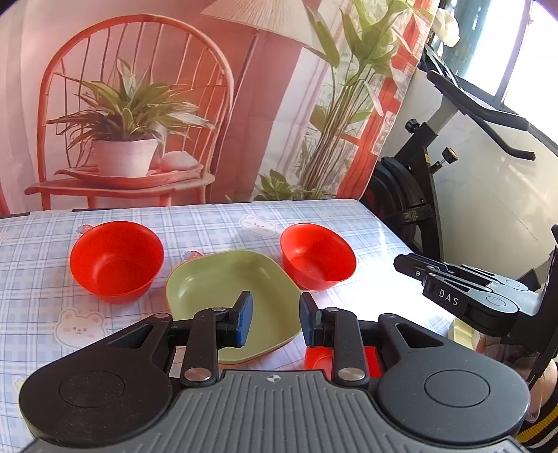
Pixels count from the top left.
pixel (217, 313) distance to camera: 9.7 centimeters
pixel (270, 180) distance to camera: 68.4 centimeters
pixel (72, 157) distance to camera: 39.5 centimeters
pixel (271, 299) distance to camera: 31.7 centimeters
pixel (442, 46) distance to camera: 83.7 centimeters
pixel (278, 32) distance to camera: 40.0 centimeters
